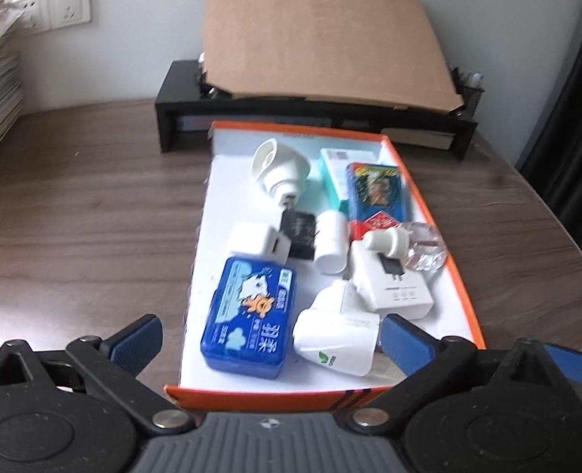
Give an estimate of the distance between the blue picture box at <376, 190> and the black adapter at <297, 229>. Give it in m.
0.091
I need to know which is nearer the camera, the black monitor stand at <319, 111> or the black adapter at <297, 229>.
black adapter
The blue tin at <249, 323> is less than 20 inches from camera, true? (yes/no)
Yes
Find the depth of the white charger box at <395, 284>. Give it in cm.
27.7
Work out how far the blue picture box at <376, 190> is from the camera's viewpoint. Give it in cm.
33.4
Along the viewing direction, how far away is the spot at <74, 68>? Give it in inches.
19.0
